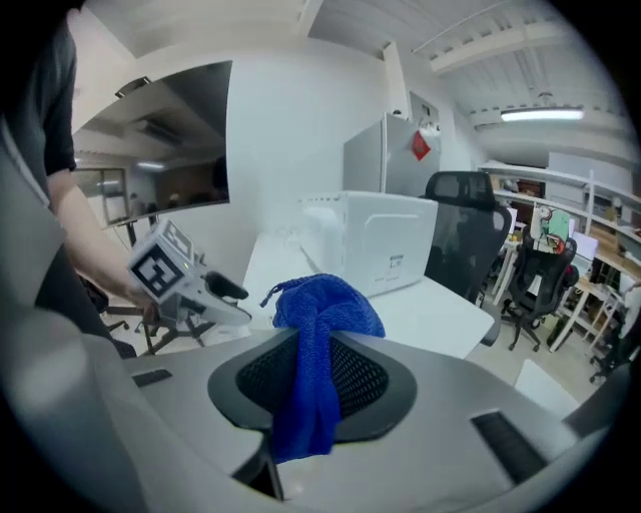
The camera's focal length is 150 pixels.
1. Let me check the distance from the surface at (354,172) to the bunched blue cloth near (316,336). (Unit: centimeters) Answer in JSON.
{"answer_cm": 114.2}
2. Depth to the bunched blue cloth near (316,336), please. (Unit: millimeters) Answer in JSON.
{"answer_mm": 98}
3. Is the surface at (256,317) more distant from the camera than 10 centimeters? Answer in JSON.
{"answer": true}
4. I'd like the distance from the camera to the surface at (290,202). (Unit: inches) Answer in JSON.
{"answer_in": 44.9}
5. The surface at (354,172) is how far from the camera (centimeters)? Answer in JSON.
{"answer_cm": 100.2}
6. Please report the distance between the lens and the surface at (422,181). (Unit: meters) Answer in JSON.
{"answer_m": 0.776}
